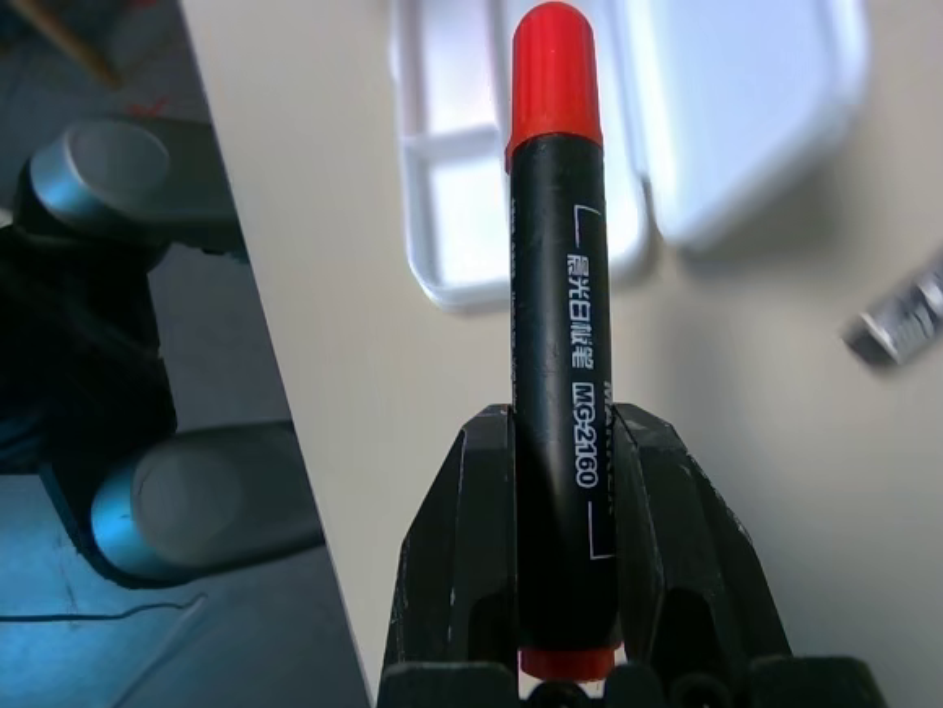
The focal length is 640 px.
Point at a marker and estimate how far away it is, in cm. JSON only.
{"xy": [561, 311], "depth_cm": 11.2}
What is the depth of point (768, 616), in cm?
7.5
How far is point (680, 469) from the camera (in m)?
0.095
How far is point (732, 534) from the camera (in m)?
0.085
